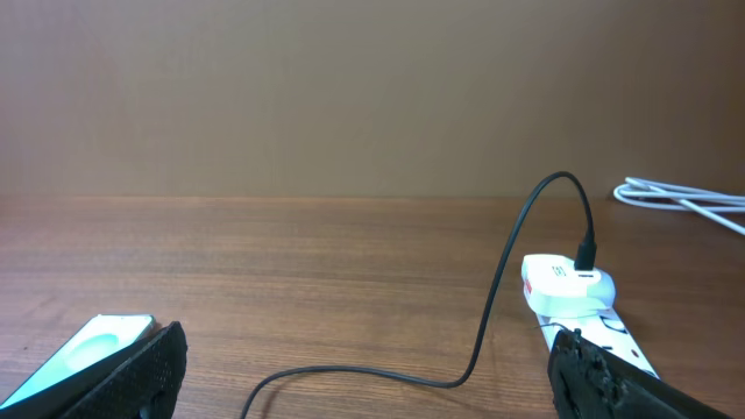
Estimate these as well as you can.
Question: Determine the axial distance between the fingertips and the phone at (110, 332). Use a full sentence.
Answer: Along where the gripper points, the separation between its tips and the phone at (110, 332) is 20.4 centimeters.

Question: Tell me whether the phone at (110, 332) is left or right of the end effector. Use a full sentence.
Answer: To bring the tool in line with the phone at (110, 332), nudge it left.

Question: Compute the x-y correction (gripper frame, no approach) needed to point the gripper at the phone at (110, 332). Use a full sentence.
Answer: The in-plane displacement from the gripper axis to the phone at (110, 332) amounts to 25.0 centimeters left and 18.6 centimeters down.

